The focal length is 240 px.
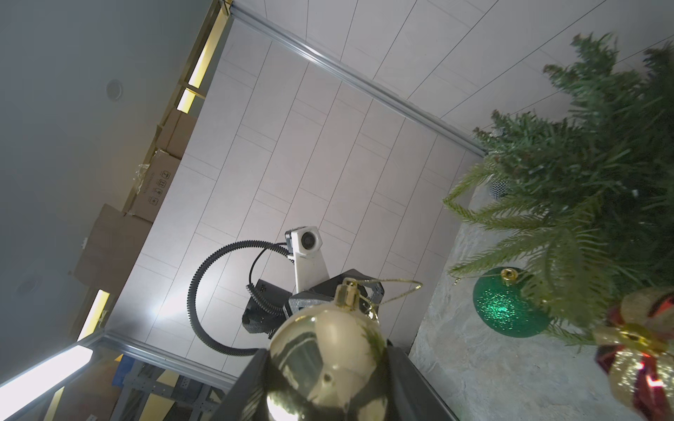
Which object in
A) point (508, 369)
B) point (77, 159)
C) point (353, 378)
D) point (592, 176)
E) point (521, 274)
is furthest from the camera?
point (77, 159)

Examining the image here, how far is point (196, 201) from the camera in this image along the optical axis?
771mm

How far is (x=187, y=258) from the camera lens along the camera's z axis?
77.4cm

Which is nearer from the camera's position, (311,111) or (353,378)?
(353,378)

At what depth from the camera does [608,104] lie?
0.156 metres

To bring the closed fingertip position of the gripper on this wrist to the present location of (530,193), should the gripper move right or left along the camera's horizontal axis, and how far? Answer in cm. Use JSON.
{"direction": "right", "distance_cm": 16.0}

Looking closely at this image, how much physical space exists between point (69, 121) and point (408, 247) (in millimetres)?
2004

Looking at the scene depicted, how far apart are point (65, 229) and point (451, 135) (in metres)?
2.295

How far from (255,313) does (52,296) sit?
2192 mm

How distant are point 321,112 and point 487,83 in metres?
0.467

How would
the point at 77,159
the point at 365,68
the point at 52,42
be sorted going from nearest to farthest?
the point at 365,68 < the point at 52,42 < the point at 77,159

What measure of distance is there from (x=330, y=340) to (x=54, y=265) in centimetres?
234.4

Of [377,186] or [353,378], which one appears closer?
[353,378]

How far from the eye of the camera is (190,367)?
0.741 meters

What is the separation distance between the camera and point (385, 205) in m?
0.823

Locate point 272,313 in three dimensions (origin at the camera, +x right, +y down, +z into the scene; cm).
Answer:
(-8.0, 12.5, 34.6)

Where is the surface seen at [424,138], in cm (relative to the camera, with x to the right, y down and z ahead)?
(33.6, -27.0, 81.7)

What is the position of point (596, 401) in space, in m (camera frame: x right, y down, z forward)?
(0.409, 0.253, 0.355)

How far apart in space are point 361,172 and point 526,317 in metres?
0.660

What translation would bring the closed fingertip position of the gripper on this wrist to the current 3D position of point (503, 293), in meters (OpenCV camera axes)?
(0.151, 0.007, 0.107)

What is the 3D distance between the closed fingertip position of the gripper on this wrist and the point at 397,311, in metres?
0.826

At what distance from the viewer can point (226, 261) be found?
2.561 feet

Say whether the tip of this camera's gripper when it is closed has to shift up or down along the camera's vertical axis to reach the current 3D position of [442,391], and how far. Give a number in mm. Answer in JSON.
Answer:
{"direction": "down", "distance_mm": 364}

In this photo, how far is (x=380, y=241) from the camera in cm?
82.8

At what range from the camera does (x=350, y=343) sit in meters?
0.077

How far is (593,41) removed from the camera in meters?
0.160
